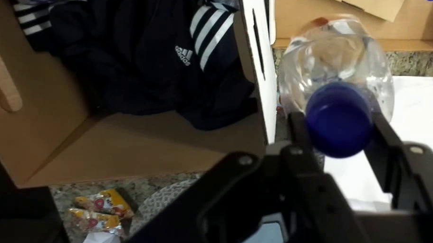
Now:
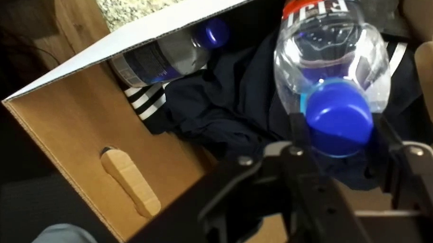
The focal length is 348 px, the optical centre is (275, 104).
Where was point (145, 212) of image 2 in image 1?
[7, 107]
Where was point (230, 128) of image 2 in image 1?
[102, 58]
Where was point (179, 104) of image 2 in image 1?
[62, 29]
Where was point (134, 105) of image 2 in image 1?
[20, 19]
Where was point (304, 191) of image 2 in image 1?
on the gripper
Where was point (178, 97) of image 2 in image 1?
[59, 21]
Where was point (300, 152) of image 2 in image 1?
on the gripper
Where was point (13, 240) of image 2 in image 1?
out of view
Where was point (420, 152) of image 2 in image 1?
on the gripper
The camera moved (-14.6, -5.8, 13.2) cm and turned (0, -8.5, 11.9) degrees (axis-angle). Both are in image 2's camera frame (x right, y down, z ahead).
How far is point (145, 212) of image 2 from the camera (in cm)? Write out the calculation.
In image 1: (7, 107)
Lens distortion: small
With the camera's turn undone = (7, 107) rotated by (0, 8.5, -11.9) degrees = (87, 152)
Disparity in y = 152 - 212 = -60 px
Pixels from centre = 152 - 104 = 48 px
Depth = (focal length × move down - pixels from centre × move ahead) / disparity = (348 × (-5.8) - 48 × 13.2) / (-60) = (-2018.4 - 633.6) / (-60) = -2652 / (-60) = 44.2 cm
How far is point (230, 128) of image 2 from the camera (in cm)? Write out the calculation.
In image 1: (102, 58)
Lens distortion: small
With the camera's turn undone = (102, 58) rotated by (0, 8.5, -11.9) degrees = (157, 90)
Disparity in x = 157 - 230 = -73 px
Pixels from centre = 157 - 275 = -118 px
Depth = (focal length × move right - pixels from centre × move ahead) / disparity = (348 × (-14.6) - (-118) × 13.2) / (-73) = (-5080.8 - (-1557.6)) / (-73) = -3523.2 / (-73) = 48.3 cm
